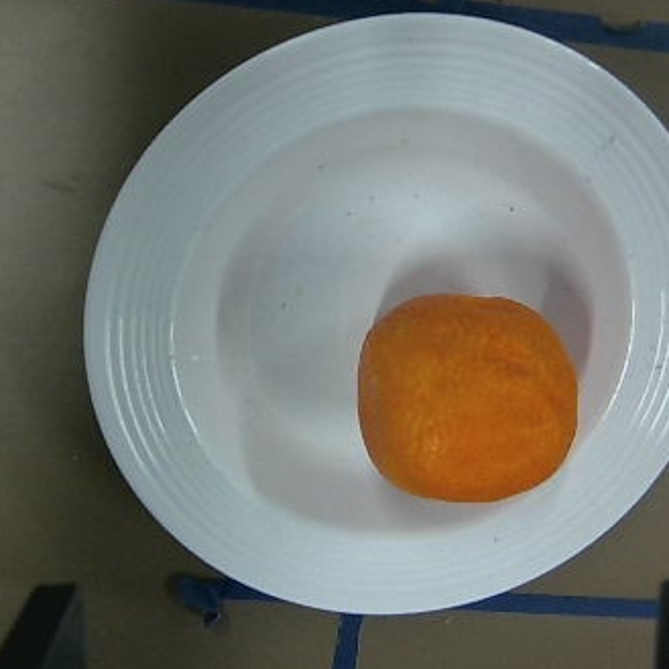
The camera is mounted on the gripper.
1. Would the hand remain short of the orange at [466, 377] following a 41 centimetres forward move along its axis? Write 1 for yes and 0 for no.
0
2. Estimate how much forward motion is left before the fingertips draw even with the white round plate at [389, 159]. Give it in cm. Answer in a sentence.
Along the tool axis, the white round plate at [389, 159] sits beyond the tool tip by 19.6 centimetres.
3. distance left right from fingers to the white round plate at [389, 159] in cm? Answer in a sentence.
Lining my fingers up with the white round plate at [389, 159] takes a sideways move of 2.5 centimetres right.
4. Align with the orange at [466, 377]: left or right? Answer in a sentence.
The orange at [466, 377] is positioned to the gripper's right.
